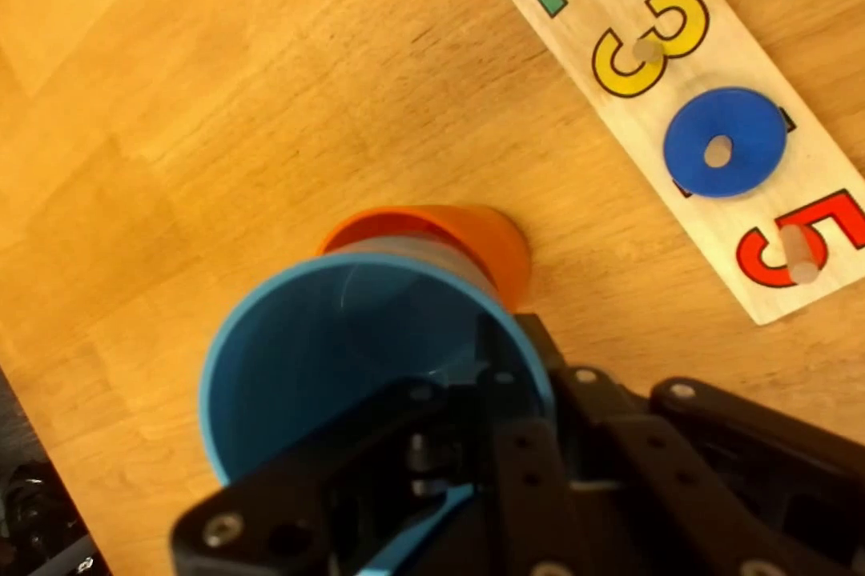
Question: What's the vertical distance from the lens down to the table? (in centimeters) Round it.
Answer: 26 cm.

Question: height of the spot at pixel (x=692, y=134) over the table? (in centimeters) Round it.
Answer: 2 cm.

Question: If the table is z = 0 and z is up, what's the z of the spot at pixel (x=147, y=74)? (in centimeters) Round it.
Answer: 0 cm.

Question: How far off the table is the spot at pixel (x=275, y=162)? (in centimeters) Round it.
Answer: 0 cm.

